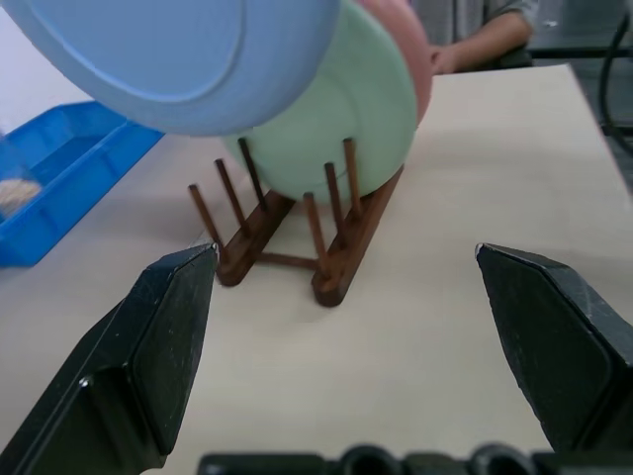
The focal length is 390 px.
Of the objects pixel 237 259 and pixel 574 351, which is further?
pixel 237 259

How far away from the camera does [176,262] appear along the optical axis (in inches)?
3.16

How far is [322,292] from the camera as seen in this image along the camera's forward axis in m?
0.28

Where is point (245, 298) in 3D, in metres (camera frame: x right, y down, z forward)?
(-0.055, 0.045, 0.301)

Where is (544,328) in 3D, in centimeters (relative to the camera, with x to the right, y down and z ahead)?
(4.4, 1.7, 7.4)

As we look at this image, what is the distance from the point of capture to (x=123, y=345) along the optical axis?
6.1 centimetres

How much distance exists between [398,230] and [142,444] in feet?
0.91

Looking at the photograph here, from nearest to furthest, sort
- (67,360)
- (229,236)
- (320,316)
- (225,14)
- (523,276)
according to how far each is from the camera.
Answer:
(67,360), (523,276), (225,14), (320,316), (229,236)

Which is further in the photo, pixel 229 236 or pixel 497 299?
pixel 229 236

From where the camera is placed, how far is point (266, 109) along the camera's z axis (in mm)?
204

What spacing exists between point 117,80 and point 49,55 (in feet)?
0.13

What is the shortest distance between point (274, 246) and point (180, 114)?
155mm

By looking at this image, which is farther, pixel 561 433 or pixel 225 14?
pixel 225 14

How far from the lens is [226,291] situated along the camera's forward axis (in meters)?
0.31

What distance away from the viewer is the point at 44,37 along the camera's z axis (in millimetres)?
195

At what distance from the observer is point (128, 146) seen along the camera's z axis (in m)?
0.52

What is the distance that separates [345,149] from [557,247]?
17.0 centimetres

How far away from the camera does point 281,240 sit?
34.7 cm

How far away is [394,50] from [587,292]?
0.22 metres

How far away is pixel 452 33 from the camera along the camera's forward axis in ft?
3.03

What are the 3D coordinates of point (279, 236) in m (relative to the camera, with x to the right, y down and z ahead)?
(-0.034, -0.003, 0.353)

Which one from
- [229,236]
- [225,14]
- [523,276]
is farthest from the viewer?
[229,236]
